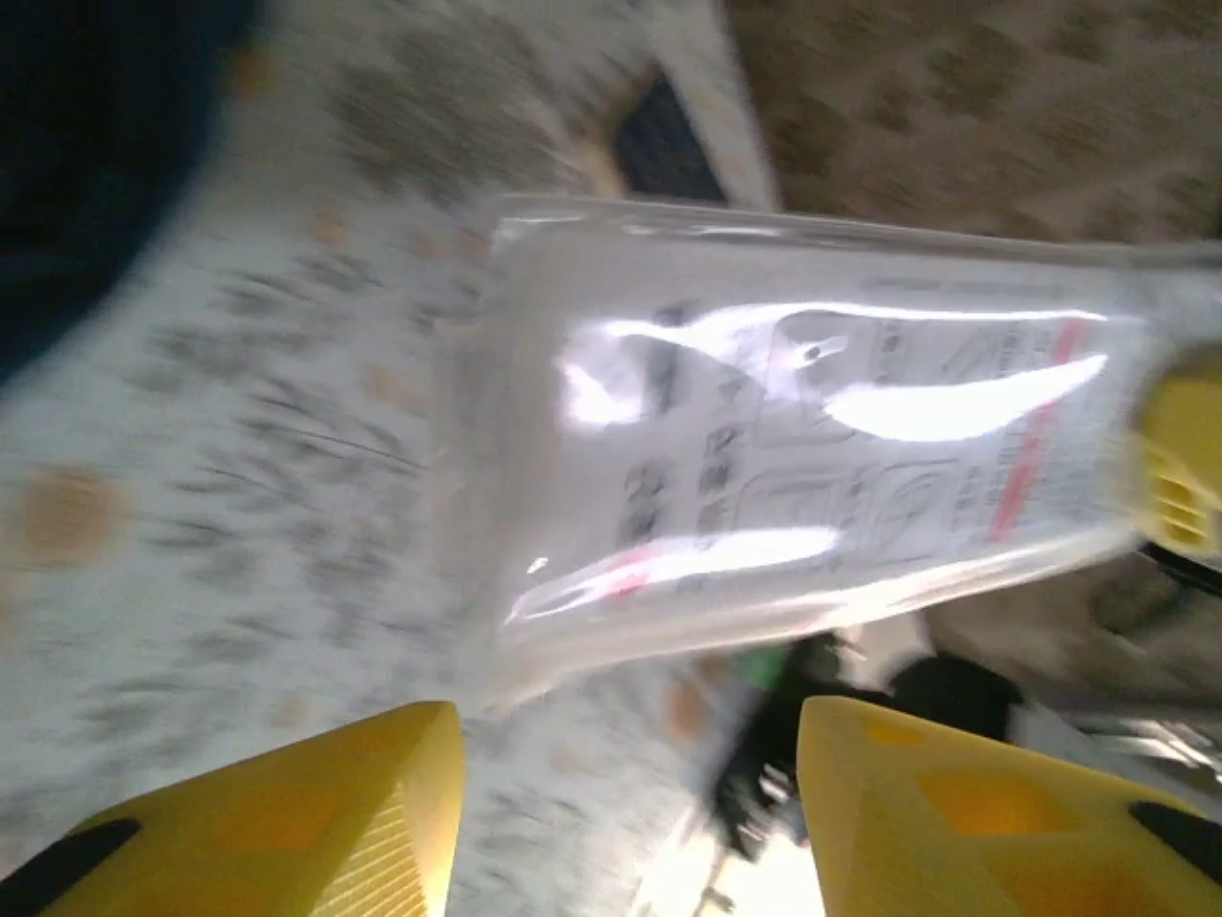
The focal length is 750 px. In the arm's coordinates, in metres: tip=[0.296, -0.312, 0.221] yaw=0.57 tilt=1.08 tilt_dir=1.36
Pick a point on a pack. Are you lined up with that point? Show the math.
Pack: at (821, 459)
Spot straight below the gripper: (80, 681)
Gap right in the picture ≈ 0.052 m
Gap up in the picture ≈ 0.044 m
Picture right, in the arm's axes = (cos(yaw), sin(yaw)) = (cos(0.57), sin(0.57)) = (0.842, 0.540)
Picture up, in the arm's axes = (-sin(yaw), cos(yaw)) = (-0.540, 0.842)
Move = gap right · picture right + gap up · picture up = 0.052 · (0.842, 0.540) + 0.044 · (-0.540, 0.842) = (0.020, 0.065) m
New position = tip + move = (0.296, -0.312) + (0.020, 0.065) = (0.316, -0.247) m
Distance to move = √(0.020² + 0.065²) = 0.068 m
Lined up (within 0.02 m)? 0.068 ≥ 0.02, so no
